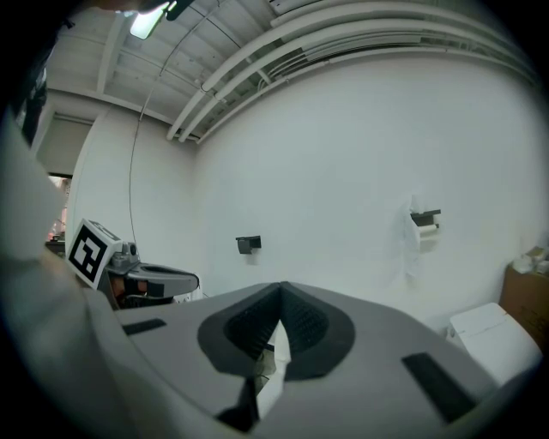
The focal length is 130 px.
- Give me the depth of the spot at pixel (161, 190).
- 1328 mm from the camera.
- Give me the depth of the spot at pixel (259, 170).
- 1056 mm from the camera.
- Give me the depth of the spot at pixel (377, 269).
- 599 mm from the camera.
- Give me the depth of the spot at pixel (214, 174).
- 1413 mm from the camera.
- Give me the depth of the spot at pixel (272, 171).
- 987 mm from the camera.
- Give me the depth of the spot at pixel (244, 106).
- 1256 mm from the camera.
